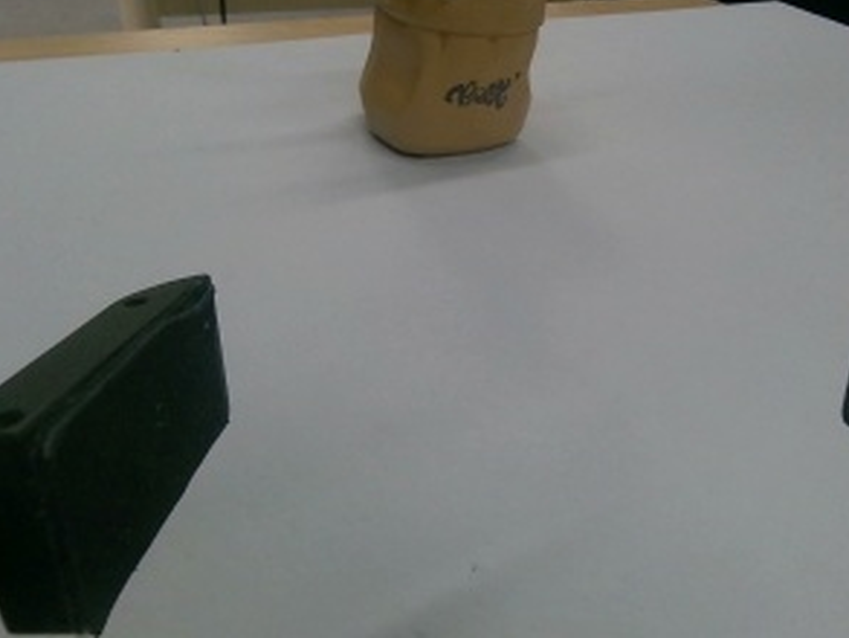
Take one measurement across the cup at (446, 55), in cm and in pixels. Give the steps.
Actual size ~ 7.3 cm
Edge pixels: (371, 44), (529, 68)
Size in pixels = sqrt((529 - 371)**2 + (68 - 44)**2) = 160 px
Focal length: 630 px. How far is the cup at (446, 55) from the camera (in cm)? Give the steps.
Depth = focal length * actual size / size in pixels = 630 * 7.3 / 160 = 28.7 cm
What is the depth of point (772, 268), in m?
0.263
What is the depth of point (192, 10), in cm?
143.7
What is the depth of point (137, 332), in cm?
7.4
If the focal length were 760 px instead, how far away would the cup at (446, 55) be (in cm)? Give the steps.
Depth = focal length * actual size / size in pixels = 760 * 7.3 / 160 = 34.7 cm
